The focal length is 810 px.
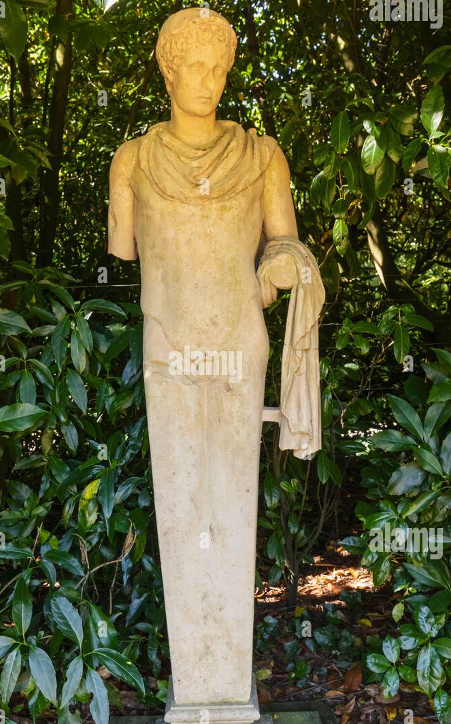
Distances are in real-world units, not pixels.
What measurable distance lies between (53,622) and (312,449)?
4.13 feet

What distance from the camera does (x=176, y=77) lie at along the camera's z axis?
8.17 ft

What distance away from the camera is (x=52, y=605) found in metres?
2.85

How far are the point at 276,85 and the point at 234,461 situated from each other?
98.3 inches

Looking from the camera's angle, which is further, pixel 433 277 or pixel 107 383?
pixel 433 277

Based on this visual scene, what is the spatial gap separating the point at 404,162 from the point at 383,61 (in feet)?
7.84

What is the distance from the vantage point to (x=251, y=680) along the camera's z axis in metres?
2.81

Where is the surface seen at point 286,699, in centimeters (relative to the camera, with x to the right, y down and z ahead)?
(27, 146, 346)

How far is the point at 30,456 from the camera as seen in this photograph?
3323mm

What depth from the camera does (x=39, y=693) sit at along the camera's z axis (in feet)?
9.41

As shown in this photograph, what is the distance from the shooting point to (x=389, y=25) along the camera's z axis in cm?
480

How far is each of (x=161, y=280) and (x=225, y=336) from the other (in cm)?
27

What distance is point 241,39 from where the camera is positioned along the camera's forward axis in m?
5.18

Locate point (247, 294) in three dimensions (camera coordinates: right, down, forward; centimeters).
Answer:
(7, -21, 258)

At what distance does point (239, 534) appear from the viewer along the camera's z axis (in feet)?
8.81

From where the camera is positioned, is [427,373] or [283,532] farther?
[283,532]

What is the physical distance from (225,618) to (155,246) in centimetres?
127

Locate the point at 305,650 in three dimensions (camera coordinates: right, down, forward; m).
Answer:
(0.38, 1.37, 3.80)

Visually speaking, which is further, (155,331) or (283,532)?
(283,532)

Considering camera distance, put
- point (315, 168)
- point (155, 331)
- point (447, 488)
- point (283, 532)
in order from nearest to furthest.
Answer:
point (155, 331), point (447, 488), point (283, 532), point (315, 168)

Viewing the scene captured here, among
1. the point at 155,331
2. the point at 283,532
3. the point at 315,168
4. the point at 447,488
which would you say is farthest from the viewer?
the point at 315,168

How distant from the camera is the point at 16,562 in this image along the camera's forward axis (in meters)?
3.34

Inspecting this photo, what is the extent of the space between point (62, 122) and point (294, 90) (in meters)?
1.32
